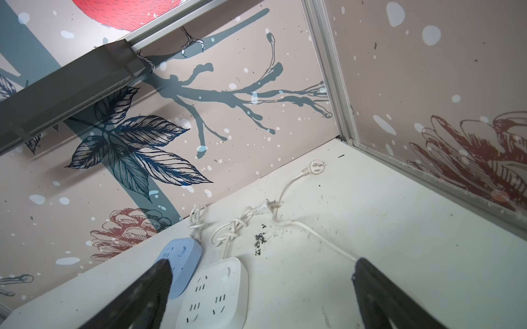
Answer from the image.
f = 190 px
Sweeping left in the camera image, does the gripper travel away from or toward the blue socket block seen at (x=182, y=256)? -> Toward
Suppose the blue socket block seen at (x=182, y=256) was the goal and the gripper had been traveling to the left as the camera sees it. Has it stopped short or overshot? -> Stopped short
